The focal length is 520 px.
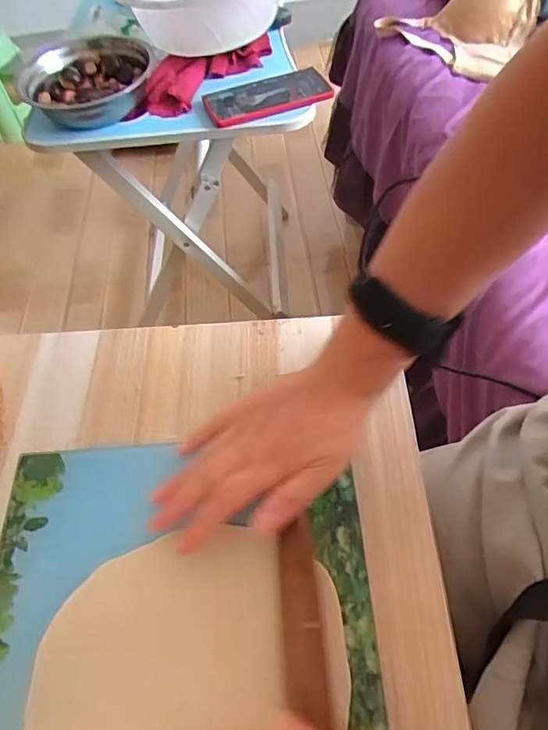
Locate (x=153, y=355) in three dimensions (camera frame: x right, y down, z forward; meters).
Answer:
(-0.103, -0.008, 0.443)

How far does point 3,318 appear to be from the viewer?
128.8cm

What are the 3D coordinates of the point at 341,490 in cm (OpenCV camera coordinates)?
(4.8, 8.9, 36.5)

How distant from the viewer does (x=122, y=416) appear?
0.409 m

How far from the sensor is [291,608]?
0.966 ft

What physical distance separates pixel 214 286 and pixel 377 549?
3.713 feet

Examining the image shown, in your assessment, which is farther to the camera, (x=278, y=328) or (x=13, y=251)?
(x=13, y=251)

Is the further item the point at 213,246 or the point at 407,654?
the point at 213,246

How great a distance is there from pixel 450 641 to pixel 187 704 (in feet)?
0.523

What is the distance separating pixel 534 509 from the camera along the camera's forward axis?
337 millimetres

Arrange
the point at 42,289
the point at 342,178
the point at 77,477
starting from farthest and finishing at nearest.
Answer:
the point at 42,289 → the point at 342,178 → the point at 77,477

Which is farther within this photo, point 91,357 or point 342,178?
point 342,178

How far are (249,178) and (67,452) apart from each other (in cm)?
105.5

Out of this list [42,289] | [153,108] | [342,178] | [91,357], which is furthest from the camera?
[42,289]

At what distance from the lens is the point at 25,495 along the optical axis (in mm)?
376

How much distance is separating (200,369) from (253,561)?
0.571 ft

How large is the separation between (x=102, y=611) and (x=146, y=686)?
2.11 inches

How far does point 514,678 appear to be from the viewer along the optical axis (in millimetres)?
302

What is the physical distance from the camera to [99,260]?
4.894ft

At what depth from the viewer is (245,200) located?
1327 millimetres

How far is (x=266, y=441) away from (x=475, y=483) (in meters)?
0.168

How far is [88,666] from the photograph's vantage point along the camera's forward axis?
30.1 cm

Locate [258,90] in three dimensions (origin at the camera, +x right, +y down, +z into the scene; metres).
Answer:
(-0.021, -0.371, 0.699)
